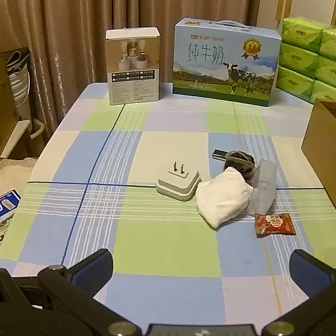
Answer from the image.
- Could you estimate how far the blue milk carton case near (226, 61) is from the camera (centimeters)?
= 65
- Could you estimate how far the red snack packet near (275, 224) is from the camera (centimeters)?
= 37
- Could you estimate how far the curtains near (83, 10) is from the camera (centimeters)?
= 132
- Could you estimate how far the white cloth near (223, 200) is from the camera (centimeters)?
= 39
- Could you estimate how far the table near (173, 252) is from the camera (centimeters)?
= 36
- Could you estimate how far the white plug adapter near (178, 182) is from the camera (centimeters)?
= 43
